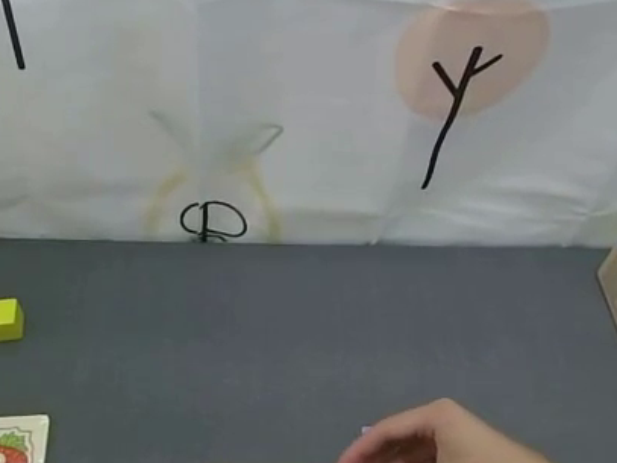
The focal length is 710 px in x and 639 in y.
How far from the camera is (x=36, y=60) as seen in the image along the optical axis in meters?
0.536

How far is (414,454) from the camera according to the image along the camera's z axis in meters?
0.511

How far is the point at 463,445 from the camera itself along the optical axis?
461 mm

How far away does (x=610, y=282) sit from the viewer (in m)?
0.675

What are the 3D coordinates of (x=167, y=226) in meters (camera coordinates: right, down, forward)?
(-0.142, -0.006, 0.704)

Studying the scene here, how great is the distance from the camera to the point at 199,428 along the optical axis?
1.829 ft

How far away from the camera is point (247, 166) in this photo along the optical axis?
0.642m

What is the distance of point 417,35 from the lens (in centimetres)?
52.3

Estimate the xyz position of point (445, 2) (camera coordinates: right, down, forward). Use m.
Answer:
(0.093, -0.176, 0.504)

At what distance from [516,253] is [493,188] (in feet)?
0.338

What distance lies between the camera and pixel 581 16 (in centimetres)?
52.3

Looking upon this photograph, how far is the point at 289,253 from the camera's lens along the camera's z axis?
71.5 cm

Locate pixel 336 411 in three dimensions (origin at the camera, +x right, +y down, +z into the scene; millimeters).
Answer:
(21, 162, 579)
